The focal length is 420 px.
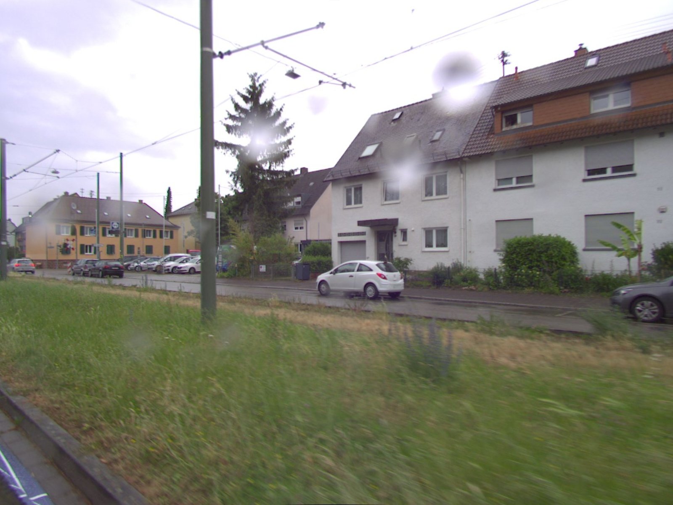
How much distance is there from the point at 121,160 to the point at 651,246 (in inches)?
1723

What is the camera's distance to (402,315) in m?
10.1

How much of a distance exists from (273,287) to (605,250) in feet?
51.8

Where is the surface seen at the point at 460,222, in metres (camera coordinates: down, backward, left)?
(-1.50, -21.76, -6.44)

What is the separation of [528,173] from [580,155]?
2.19 meters

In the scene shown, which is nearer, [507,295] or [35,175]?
[507,295]

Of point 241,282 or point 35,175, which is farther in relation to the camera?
point 241,282

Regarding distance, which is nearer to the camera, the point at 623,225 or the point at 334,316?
the point at 334,316

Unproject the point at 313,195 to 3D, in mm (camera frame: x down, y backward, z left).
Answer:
(-7499, -56237, 3077)

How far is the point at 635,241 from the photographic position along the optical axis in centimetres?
1682

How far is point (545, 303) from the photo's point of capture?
45.9 feet

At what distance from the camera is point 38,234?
62363mm

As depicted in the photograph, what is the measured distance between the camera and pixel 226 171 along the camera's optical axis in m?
30.8

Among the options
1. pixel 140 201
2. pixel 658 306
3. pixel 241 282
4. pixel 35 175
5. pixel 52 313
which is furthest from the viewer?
pixel 140 201

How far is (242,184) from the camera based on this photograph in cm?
3177

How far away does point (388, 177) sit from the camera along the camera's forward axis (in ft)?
81.3

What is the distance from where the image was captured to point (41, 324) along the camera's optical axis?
7920 millimetres

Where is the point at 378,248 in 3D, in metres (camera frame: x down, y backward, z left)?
(-0.27, -25.52, -2.57)

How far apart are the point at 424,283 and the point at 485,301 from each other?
5.16 metres

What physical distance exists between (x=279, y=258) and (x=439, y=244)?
12.9 metres

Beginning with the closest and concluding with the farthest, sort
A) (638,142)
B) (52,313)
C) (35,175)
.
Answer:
(52,313) → (638,142) → (35,175)

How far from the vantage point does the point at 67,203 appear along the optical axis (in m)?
65.2

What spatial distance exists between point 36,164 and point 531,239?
78.1 ft
